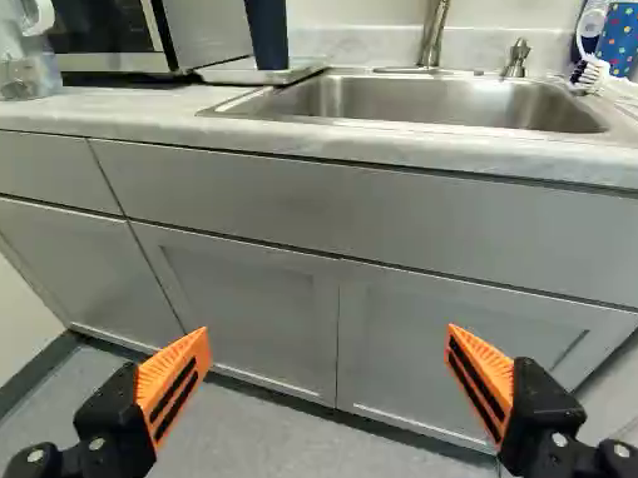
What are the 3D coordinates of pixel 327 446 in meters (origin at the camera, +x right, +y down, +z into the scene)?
(0.024, 0.577, 0.778)

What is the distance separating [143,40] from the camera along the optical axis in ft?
1.989

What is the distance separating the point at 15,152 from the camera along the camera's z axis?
607 mm

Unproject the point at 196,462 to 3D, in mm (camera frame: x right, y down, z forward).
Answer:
(-333, 605, 756)

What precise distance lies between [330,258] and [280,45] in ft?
1.456

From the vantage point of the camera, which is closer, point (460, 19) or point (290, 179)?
point (290, 179)

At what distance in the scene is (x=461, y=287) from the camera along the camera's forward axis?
45.5 cm

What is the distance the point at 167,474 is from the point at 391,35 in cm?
128.8

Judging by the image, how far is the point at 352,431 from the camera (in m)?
0.811

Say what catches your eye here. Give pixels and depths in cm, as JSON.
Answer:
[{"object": "dark blue cup", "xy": [266, 25], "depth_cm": 60.8}, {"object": "desk", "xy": [114, 109], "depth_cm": 52.0}, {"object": "tray", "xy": [261, 76], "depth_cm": 63.1}, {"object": "sink", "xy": [439, 103], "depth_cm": 73.5}]

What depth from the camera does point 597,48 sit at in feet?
2.012

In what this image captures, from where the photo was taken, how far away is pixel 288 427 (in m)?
0.822

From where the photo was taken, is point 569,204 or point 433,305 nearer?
point 569,204

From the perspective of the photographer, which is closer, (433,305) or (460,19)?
(433,305)

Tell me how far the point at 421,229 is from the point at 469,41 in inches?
24.38

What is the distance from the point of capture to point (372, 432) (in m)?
0.807

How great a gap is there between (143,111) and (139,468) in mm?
533

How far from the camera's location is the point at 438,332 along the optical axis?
1.700 ft
